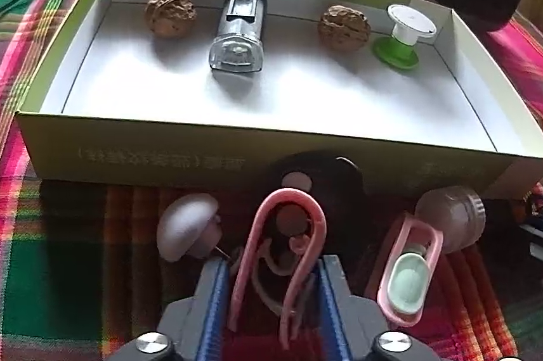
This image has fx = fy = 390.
If the image were rotated 90 degrees counterclockwise, would the ribbed round cap near (452, 216) be above or below the grey mushroom-shaped knob?
Answer: Above
If this photo were mirrored left-to-right, would the ribbed round cap near (452, 216) then appear to the right of the grey mushroom-shaped knob?
Answer: No
To get the mint insert sliding toward the pink loop-shaped clip, which side of it do I hit, left or right, camera view?
Answer: Right
When the pink loop-shaped clip is spotted after the mint insert during a straight side-to-side glance across the photo, toward which side, left or right, is the glance moving?
Answer: Left
